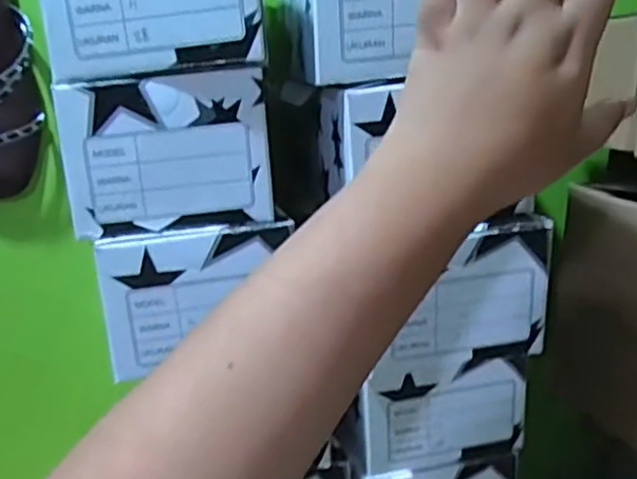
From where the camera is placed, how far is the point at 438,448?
0.466m

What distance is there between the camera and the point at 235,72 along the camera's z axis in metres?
0.363

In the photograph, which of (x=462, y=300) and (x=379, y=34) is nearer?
(x=379, y=34)

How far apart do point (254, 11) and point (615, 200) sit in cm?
36.7

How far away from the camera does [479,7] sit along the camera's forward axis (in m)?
0.268

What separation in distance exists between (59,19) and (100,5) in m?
0.024

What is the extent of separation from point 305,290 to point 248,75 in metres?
0.179

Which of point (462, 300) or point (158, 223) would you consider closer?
point (158, 223)

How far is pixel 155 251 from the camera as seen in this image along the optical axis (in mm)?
367

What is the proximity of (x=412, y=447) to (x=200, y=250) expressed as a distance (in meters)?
0.218

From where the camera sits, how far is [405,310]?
250 mm

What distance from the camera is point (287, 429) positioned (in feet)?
0.704

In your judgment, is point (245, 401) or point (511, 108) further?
point (511, 108)

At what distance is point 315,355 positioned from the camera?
0.220 meters

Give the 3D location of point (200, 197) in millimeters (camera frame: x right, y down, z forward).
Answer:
(-71, -25, 378)

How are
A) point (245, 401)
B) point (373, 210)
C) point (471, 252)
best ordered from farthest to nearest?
1. point (471, 252)
2. point (373, 210)
3. point (245, 401)

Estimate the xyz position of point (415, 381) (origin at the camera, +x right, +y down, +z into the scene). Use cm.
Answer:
(6.6, 9.8, 44.3)

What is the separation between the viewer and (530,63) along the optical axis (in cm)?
25.7

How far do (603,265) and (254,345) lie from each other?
0.462 meters

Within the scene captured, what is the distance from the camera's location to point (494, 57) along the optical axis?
26.0 centimetres

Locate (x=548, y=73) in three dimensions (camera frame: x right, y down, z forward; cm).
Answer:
(8.6, -6.2, 25.7)

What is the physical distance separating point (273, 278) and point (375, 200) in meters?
0.049

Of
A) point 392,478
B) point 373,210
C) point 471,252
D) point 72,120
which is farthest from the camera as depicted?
point 392,478
